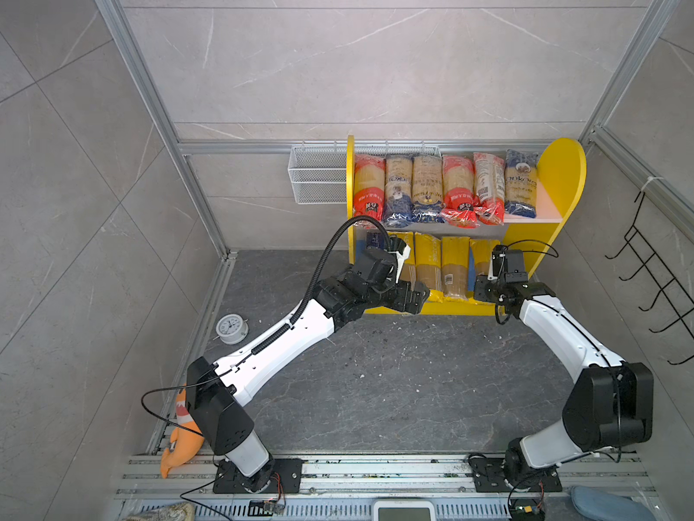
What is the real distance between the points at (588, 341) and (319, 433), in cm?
63.8
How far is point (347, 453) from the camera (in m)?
0.805
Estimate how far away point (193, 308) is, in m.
1.071
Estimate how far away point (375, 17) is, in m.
0.706
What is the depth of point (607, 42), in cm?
76.2
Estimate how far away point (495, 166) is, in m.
0.813
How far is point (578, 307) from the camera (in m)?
0.989
